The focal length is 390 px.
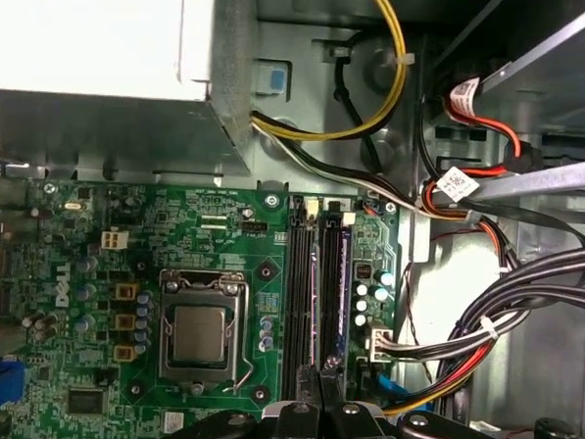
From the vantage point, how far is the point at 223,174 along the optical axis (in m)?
0.239

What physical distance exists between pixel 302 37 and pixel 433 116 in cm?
9.7

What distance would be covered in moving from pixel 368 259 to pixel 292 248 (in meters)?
0.047

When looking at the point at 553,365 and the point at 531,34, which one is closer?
the point at 531,34

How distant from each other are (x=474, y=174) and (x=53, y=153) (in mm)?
207

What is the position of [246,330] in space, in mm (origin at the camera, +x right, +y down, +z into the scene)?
(-27, 67, 231)

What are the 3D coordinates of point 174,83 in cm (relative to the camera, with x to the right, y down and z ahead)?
(-2.8, -3.3, 9.5)

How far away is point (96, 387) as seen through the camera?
0.756ft

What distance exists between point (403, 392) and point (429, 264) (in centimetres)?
8.7

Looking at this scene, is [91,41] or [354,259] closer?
[91,41]

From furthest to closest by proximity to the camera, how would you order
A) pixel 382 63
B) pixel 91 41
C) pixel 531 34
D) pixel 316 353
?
1. pixel 382 63
2. pixel 316 353
3. pixel 531 34
4. pixel 91 41

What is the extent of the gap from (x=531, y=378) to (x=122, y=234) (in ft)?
0.935

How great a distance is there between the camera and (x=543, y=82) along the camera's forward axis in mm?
167

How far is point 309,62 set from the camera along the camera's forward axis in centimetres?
25.0

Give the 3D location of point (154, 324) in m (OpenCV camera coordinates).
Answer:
(-0.083, 0.063, 0.231)

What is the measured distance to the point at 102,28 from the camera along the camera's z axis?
0.094 metres

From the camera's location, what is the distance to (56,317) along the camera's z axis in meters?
0.231

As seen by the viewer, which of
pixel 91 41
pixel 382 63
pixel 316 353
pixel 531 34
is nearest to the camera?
pixel 91 41

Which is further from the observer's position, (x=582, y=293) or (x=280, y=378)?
(x=280, y=378)

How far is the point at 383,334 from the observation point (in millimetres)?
216

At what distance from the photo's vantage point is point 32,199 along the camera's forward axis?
23.2 cm

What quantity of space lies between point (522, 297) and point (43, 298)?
0.869 ft

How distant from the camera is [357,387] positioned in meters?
0.224
